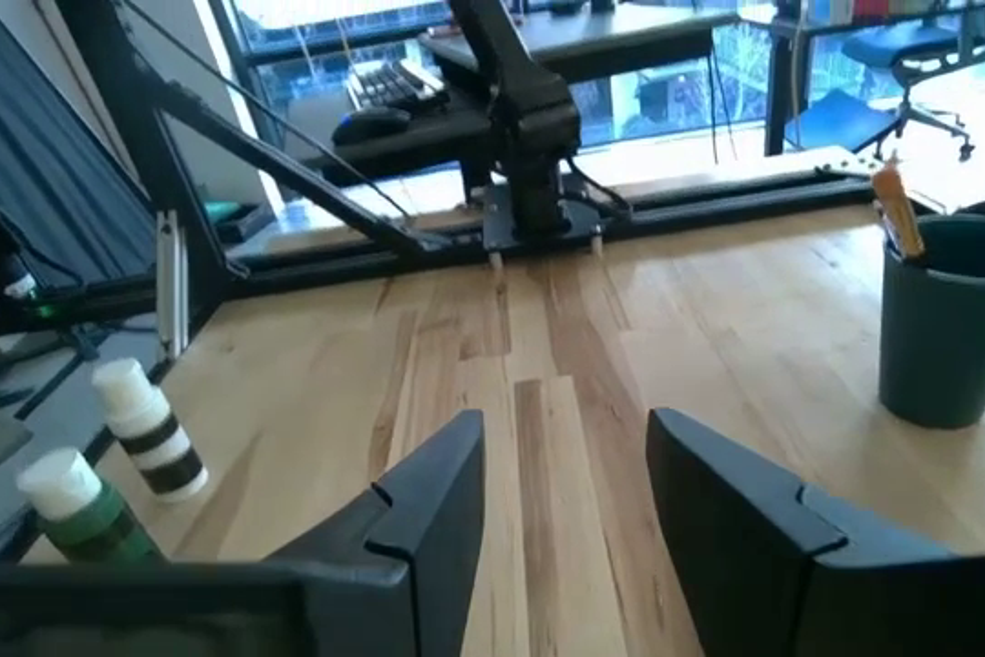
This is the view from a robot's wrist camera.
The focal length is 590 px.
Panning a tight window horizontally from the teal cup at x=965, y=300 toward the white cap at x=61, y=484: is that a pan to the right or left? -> Left.
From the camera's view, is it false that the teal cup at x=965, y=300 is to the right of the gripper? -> No.
